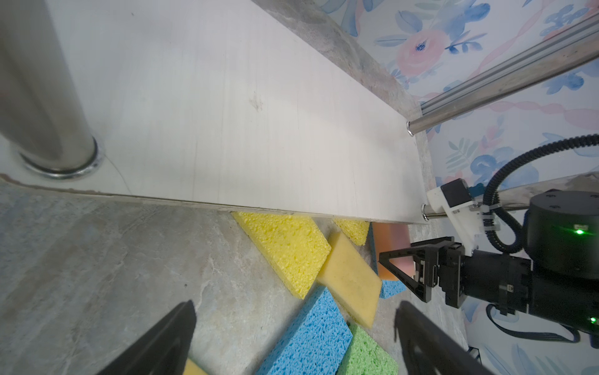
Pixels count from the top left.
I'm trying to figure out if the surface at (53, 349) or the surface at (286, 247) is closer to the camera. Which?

surface at (53, 349)

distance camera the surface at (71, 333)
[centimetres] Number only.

13.6

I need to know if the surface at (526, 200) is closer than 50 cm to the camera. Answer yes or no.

Yes

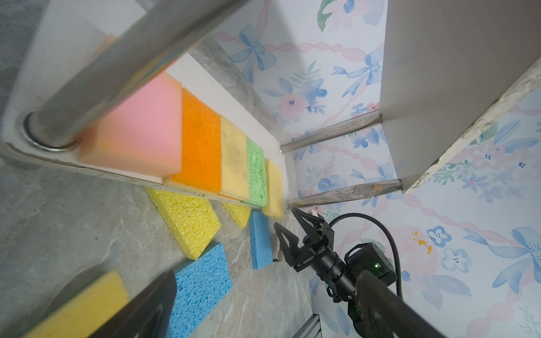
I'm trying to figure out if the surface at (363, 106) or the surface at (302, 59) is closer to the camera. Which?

surface at (302, 59)

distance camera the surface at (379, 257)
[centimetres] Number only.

35.6

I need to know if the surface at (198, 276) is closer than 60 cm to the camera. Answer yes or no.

Yes

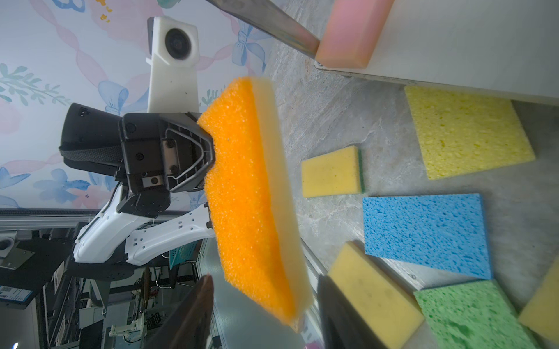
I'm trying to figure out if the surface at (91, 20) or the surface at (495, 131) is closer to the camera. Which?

surface at (495, 131)

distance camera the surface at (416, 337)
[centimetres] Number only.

24.4

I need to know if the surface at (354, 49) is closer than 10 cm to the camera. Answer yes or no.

No

